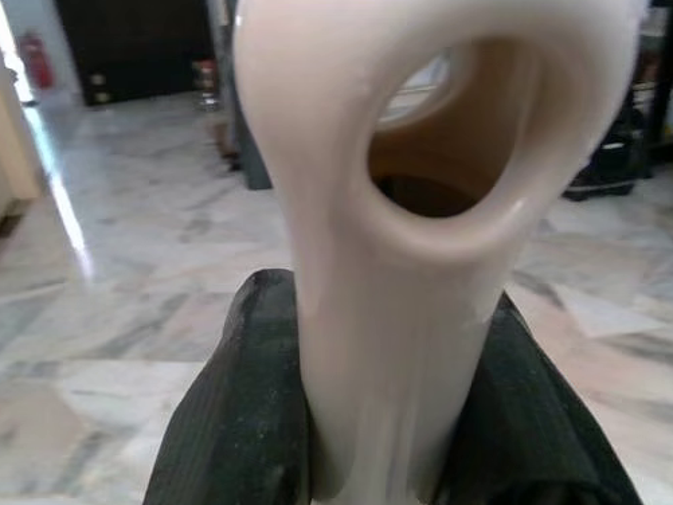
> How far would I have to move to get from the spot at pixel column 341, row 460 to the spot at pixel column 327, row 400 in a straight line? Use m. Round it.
approximately 0.01m
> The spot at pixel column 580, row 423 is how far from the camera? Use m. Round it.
approximately 0.06m
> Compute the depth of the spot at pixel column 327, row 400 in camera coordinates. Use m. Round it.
approximately 0.06m
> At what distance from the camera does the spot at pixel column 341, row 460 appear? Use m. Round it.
approximately 0.07m
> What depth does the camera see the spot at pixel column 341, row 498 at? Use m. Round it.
approximately 0.07m
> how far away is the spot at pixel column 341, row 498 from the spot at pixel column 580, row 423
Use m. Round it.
approximately 0.03m
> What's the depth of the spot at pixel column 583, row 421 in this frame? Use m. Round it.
approximately 0.06m
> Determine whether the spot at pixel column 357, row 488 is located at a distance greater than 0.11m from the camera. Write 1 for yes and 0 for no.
0
